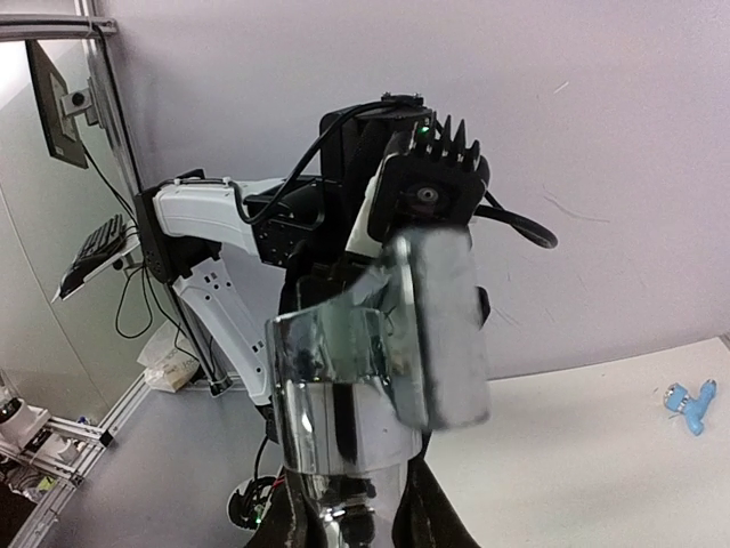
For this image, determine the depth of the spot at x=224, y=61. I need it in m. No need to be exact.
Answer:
About 0.50 metres from the camera.
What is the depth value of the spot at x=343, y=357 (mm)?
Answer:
Roughly 72 millimetres from the viewpoint.
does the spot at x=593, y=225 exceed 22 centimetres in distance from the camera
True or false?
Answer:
true
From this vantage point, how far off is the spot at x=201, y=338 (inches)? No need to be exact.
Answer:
Its depth is about 29 inches.
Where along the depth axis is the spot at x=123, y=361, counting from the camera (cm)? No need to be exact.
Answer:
Around 142 centimetres.
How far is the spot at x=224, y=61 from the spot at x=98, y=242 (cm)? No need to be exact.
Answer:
Close to 45 centimetres.
